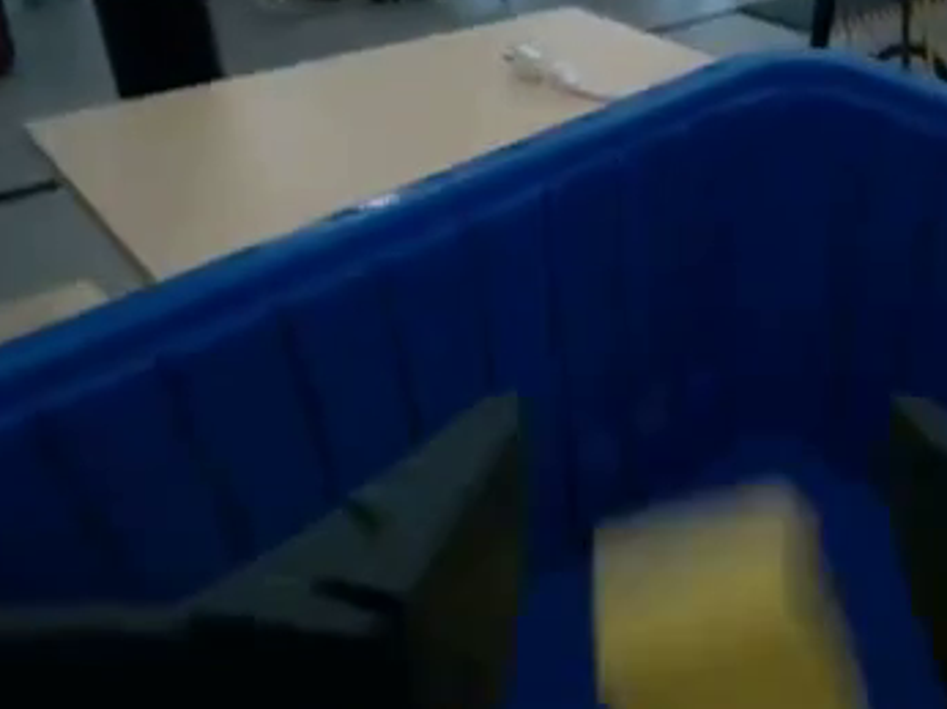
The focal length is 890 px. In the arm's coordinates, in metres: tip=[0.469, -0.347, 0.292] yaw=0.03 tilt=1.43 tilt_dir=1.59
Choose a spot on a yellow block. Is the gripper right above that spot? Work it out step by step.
Yellow block: at (718, 617)
Where the gripper would land: below the image
Error right in the image ≈ 0.001 m
Error up in the image ≈ -0.026 m, after correcting for the viewing angle (in raw pixels, the point is above the landing spot)
Image right, in the arm's axes = (cos(yaw), sin(yaw)) = (cos(0.03), sin(0.03)) = (1.000, 0.030)
Image up, in the arm's axes = (-sin(yaw), cos(yaw)) = (-0.030, 1.000)
Move = error right × image right + error up × image up = 0.001 × (1.000, 0.030) + (-0.026) × (-0.030, 1.000) = (0.002, -0.026) m
New position = tip + move = (0.469, -0.347) + (0.002, -0.026) = (0.471, -0.373) m
Length of the move = √(0.002² + (-0.026)²) = 0.026 m
Lined up (within 0.02 m)? 0.026 ≥ 0.02, so no
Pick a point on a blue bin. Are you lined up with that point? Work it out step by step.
Blue bin: at (277, 414)
Where the gripper would land: below the image
Error right in the image ≈ -0.107 m
Error up in the image ≈ 0.128 m
Image right, in the arm's axes = (cos(yaw), sin(yaw)) = (cos(0.03), sin(0.03)) = (1.000, 0.030)
Image up, in the arm's axes = (-sin(yaw), cos(yaw)) = (-0.030, 1.000)
Move = error right × image right + error up × image up = -0.107 × (1.000, 0.030) + 0.128 × (-0.030, 1.000) = (-0.111, 0.125) m
New position = tip + move = (0.469, -0.347) + (-0.111, 0.125) = (0.358, -0.222) m
Length of the move = √((-0.111)² + 0.125²) = 0.167 m
Lined up (within 0.02 m)? 0.167 ≥ 0.02, so no
